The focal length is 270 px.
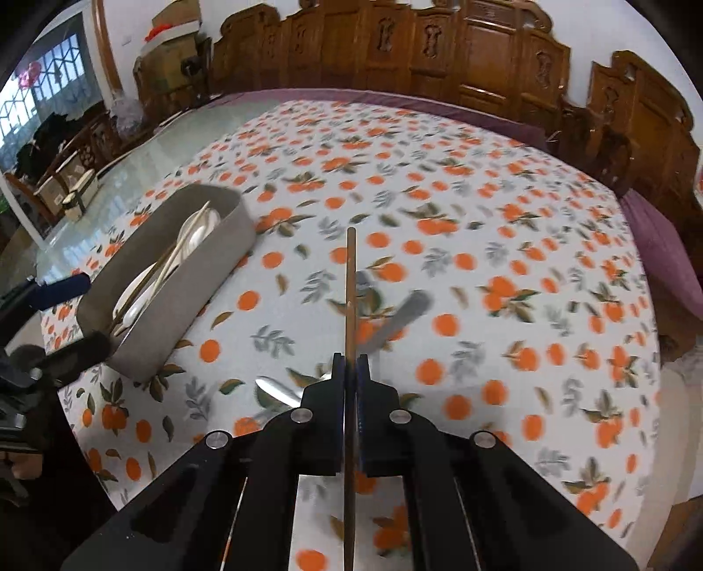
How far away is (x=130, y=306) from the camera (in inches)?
8.58

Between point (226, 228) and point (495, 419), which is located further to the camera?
point (226, 228)

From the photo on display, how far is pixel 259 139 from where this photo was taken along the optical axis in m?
0.445

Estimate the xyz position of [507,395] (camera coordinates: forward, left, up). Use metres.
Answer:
(0.172, -0.120, -0.075)

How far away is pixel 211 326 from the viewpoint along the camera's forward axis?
220 mm

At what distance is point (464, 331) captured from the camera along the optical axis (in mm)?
205

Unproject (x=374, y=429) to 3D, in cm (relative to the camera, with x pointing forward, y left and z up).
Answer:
(7.7, -0.8, -4.1)

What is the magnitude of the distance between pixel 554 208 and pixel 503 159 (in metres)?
0.137

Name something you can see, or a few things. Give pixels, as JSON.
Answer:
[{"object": "brown wooden chopstick", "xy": [350, 281]}]

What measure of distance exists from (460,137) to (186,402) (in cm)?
56.5

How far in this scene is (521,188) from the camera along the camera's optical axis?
1.050 ft

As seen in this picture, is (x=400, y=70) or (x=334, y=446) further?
(x=400, y=70)

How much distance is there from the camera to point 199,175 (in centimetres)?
38.5

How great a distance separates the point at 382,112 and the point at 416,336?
52.5cm

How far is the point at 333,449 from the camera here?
6.9cm

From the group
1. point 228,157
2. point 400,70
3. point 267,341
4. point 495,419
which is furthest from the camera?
point 400,70

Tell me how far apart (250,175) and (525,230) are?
1.265ft

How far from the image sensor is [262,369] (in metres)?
0.197
